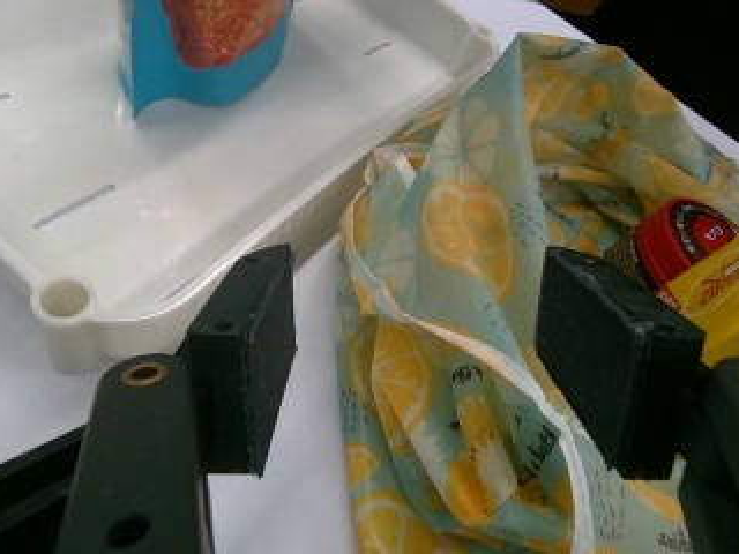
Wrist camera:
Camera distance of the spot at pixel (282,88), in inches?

11

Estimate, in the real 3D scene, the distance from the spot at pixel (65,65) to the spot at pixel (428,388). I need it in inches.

9

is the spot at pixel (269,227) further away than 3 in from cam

yep

